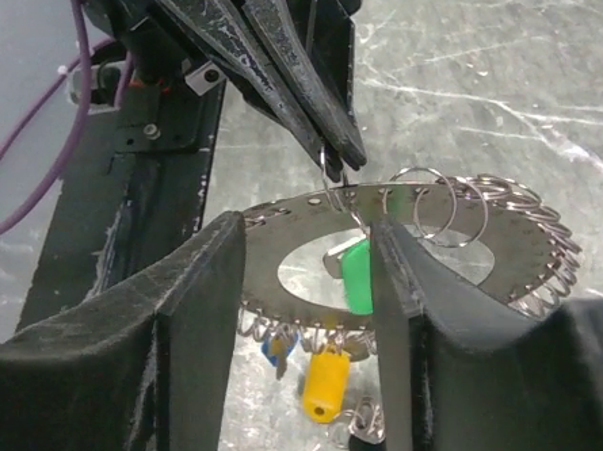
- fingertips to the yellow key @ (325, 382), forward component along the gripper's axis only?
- ~2.9 centimetres
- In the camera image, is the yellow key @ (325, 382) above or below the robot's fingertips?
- below
